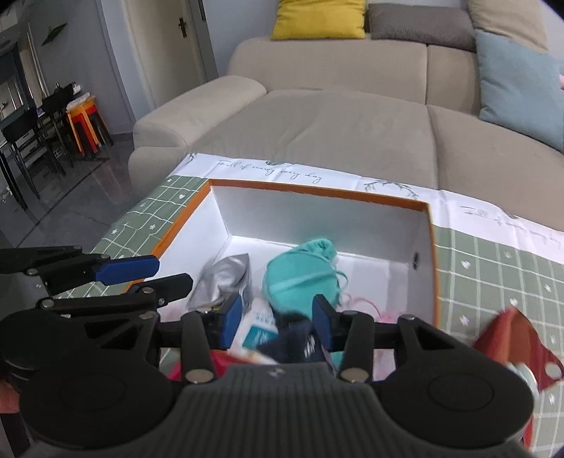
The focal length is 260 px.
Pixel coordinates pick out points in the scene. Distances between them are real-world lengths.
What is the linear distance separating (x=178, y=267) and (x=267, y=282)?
115 mm

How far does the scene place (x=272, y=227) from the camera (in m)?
0.379

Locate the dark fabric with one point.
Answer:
(293,342)

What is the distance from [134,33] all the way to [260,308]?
8.354 ft

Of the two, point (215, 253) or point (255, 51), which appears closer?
point (215, 253)

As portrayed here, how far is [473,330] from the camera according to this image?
25.5 centimetres

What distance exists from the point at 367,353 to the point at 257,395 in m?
0.035

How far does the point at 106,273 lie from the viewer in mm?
151

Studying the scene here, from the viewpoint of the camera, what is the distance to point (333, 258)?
13.42 inches

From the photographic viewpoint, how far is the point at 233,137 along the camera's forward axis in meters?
0.726

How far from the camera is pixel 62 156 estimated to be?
2109 millimetres

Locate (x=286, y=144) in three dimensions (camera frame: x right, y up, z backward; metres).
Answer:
(0.021, 0.237, -0.642)

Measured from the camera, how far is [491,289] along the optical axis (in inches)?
11.28

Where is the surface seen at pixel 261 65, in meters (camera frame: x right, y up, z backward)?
(-0.082, 0.813, -1.056)

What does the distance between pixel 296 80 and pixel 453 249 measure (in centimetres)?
100.2

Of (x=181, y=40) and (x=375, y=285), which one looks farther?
(x=181, y=40)

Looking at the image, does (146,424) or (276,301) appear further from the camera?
(276,301)

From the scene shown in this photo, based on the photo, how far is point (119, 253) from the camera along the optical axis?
1.438 feet
